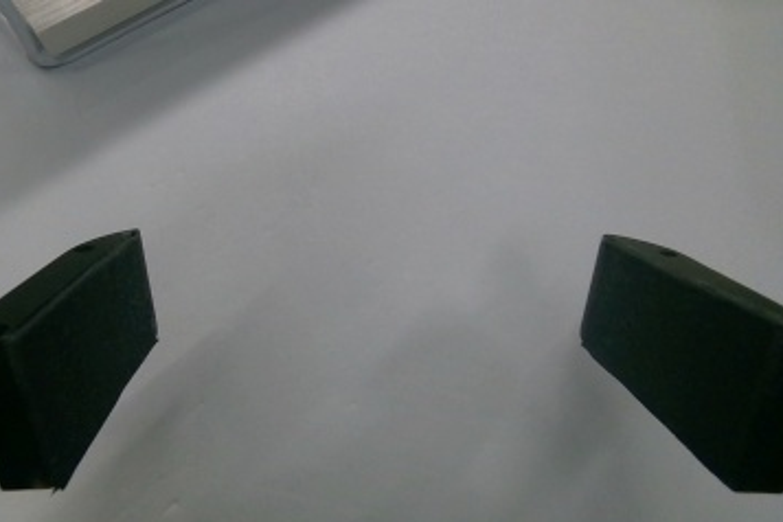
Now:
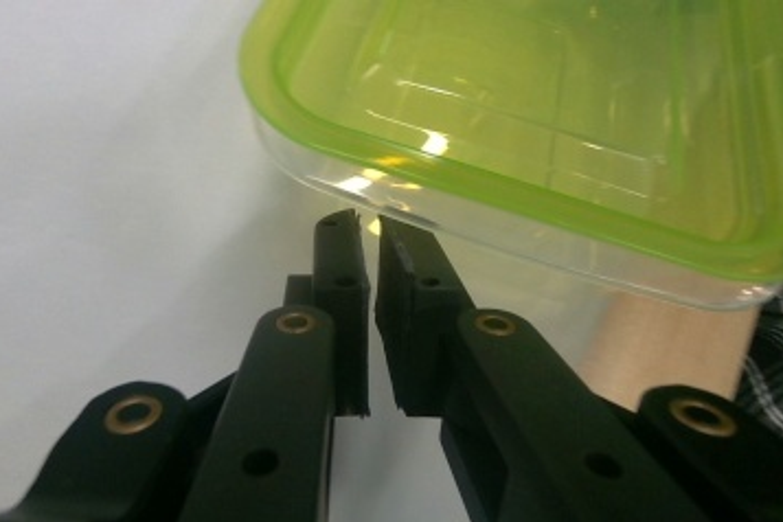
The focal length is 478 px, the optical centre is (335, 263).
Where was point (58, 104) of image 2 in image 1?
[482, 59]
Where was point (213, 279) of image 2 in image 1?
[630, 197]
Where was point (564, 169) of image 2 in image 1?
out of view
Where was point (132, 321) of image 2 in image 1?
[567, 221]
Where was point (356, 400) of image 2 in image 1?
on the gripper
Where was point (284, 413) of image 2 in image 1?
on the gripper
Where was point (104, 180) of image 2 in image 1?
[527, 115]
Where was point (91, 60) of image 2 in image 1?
[501, 28]
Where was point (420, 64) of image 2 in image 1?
out of view
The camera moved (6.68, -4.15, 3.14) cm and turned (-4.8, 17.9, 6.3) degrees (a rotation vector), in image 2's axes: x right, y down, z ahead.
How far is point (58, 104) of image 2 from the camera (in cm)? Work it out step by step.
Match in image 1: (482, 59)
Lens distortion: small
Corrected for the turn = (482, 59) rotated by (4.8, -17.9, -6.3) degrees = (306, 12)
Parallax in x = 306 - 58 = 248 px
Pixels from centre = 306 - 335 = -29 px
Depth = (focal length × move right - pixels from centre × move ahead) / parallax = (478 × 6.68 - (-29) × 3.14) / 248 = (3193.04 - (-91.06)) / 248 = 3284.1 / 248 = 13.2 cm
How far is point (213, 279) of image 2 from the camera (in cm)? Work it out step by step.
Match in image 1: (630, 197)
Lens distortion: small
Corrected for the turn = (630, 197) rotated by (4.8, -17.9, -6.3) degrees = (446, 145)
Parallax in x = 446 - 213 = 233 px
Pixels from centre = 446 - 335 = 111 px
Depth = (focal length × move right - pixels from centre × move ahead) / parallax = (478 × 6.68 - 111 × 3.14) / 233 = (3193.04 - 348.54) / 233 = 2844.5 / 233 = 12.2 cm
